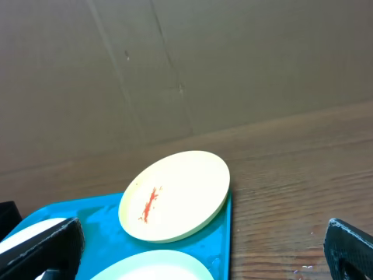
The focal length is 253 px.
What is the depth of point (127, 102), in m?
0.655
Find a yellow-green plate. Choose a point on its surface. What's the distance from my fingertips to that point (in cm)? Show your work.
Where the fingertips would meet: at (202, 231), depth ~ 9.5 cm
Yellow-green plate: at (178, 194), depth ~ 42.5 cm
Forward = object depth - fingertip depth = 42.5 - 9.5 = 33.0 cm
Right of the fingertips ~ -4.1 cm
Down from the fingertips ~ 5.8 cm
Total distance = sqrt(forward**2 + right**2 + down**2) = sqrt(33.0**2 + (-4.1)**2 + 5.8**2) = 33.8 cm
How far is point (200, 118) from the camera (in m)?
0.645
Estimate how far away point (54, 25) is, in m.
0.594
